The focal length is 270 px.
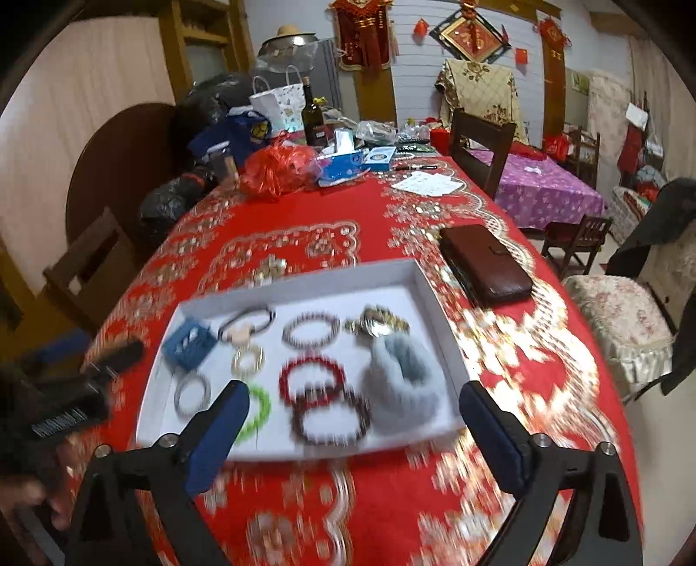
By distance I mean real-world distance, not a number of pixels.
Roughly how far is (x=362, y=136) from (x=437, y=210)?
1.867 feet

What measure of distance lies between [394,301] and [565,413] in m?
0.236

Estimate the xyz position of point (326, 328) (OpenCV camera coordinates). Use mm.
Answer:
(-27, 23, 308)

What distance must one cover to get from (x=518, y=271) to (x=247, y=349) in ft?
1.183

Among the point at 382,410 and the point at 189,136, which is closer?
the point at 382,410

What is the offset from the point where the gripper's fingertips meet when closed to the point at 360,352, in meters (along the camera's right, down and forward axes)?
(0.010, 0.010, 0.150)

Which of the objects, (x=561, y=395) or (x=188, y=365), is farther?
(x=188, y=365)

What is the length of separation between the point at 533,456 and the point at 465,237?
0.368m

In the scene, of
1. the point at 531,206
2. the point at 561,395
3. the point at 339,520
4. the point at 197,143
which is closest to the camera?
the point at 339,520

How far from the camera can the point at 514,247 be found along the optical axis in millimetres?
372

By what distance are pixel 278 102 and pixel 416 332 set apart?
3.360ft

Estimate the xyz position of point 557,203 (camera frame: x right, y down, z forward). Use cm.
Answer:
(145.8, -74.1, 135.9)

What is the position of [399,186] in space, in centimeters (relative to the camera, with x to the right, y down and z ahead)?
(11.8, -28.8, 58.0)

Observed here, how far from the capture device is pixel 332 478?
194 mm

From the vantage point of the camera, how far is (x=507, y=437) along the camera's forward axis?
7.0 centimetres

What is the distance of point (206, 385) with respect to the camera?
0.263 m

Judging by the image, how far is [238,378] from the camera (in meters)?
0.274

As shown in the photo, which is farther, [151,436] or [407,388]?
[151,436]

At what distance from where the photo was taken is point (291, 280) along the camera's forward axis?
13.01 inches

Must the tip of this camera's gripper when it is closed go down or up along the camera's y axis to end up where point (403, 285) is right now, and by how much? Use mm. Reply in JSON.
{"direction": "up", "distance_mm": 66}

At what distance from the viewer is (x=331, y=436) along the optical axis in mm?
219

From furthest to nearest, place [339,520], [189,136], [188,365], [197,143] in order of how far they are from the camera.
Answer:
[189,136] → [197,143] → [188,365] → [339,520]

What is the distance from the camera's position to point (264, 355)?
0.958 ft

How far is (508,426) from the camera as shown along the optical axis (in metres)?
0.075

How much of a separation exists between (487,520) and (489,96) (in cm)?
306.8

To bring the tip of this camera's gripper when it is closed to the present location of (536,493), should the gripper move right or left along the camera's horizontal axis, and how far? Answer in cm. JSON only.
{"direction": "right", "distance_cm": 4.9}

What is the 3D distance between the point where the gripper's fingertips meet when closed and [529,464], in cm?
9.0
